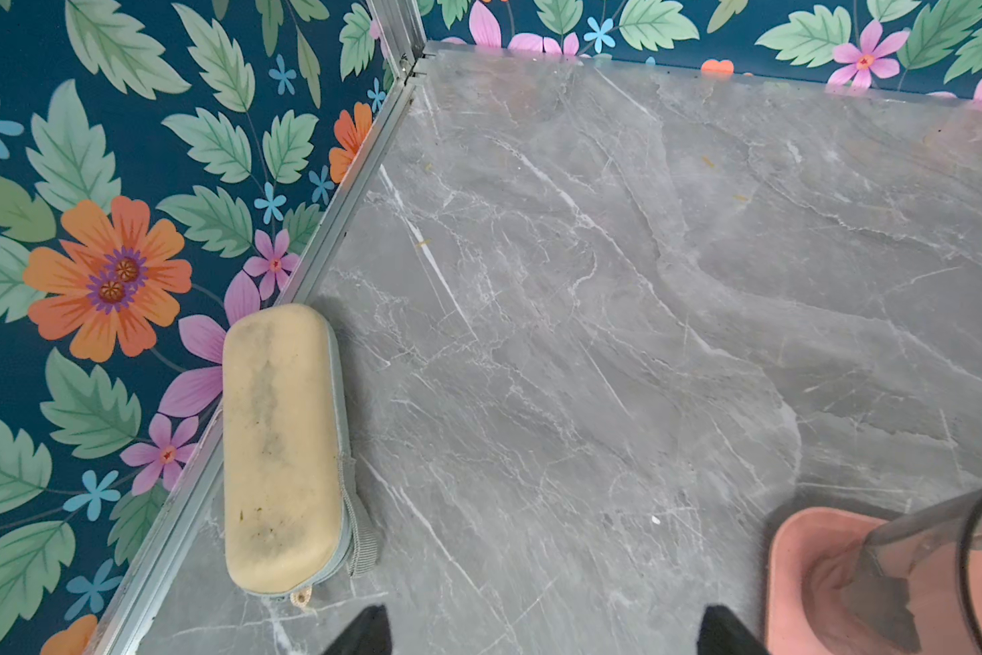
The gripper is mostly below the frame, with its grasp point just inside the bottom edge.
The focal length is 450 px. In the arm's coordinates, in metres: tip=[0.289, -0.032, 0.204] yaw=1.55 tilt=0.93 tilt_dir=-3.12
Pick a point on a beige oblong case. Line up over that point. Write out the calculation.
Beige oblong case: pixel (294, 510)
Where the gripper would land: (562, 623)
Offset right in the image ≈ -0.152 m
Offset up in the image ≈ 0.057 m
Image right, in the arm's axes = (cos(yaw), sin(yaw)) = (cos(1.55), sin(1.55)) = (0.021, 1.000)
Image up, in the arm's axes = (-sin(yaw), cos(yaw)) = (-1.000, 0.021)
Move = offset right × image right + offset up × image up = -0.152 × (0.021, 1.000) + 0.057 × (-1.000, 0.021) = (-0.060, -0.151) m
Target = tip + move = (0.289, -0.032) + (-0.060, -0.151) = (0.229, -0.183) m
Length of the move = √((-0.060)² + (-0.151)²) = 0.162 m
Lined up before moving (within 0.02 m)? 0.162 ≥ 0.02, so no
